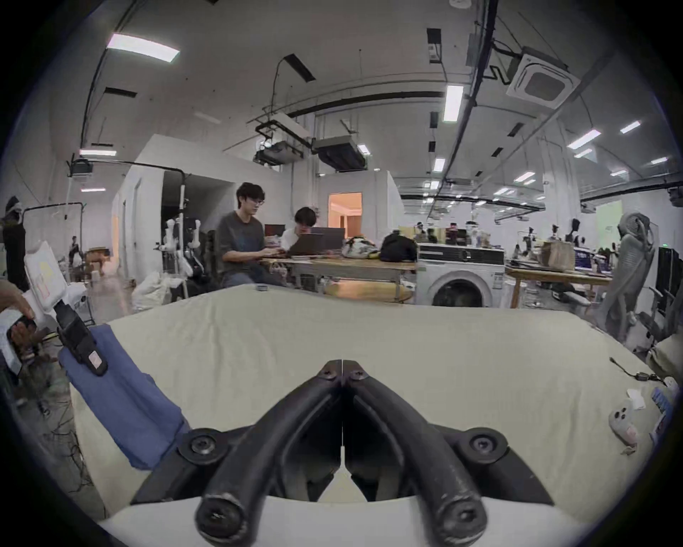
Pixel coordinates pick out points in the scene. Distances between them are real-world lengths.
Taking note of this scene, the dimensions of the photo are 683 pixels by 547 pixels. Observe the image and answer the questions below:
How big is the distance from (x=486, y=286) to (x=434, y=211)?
721.2 cm

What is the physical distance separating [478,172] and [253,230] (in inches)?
337.09

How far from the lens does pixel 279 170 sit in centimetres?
582.0

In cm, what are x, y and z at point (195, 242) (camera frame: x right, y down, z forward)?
(-220.5, -47.4, 253.0)

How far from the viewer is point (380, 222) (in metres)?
6.033

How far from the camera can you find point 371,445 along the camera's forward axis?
0.204 feet

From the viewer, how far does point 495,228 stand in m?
5.935

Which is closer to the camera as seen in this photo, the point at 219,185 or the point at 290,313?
the point at 290,313

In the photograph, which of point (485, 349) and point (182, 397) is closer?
point (182, 397)

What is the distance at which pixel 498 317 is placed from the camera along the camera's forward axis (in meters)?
0.683

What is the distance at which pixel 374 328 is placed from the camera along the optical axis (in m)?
0.656

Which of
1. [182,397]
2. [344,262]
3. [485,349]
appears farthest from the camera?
[344,262]

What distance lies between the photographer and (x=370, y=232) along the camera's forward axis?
241.87 inches

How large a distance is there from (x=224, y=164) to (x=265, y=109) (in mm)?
1785

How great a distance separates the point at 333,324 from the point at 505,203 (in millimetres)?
9156

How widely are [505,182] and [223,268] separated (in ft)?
31.669

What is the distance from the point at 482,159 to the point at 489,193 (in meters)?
1.435

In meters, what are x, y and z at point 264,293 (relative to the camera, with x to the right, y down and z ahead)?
(-0.410, 0.106, 1.026)

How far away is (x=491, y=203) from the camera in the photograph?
21.018 feet

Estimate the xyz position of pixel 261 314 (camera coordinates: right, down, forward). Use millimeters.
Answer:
(-307, 156, 730)

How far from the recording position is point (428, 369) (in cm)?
40.9

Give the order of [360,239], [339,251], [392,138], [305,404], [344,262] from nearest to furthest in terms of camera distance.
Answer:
[305,404] → [344,262] → [360,239] → [339,251] → [392,138]
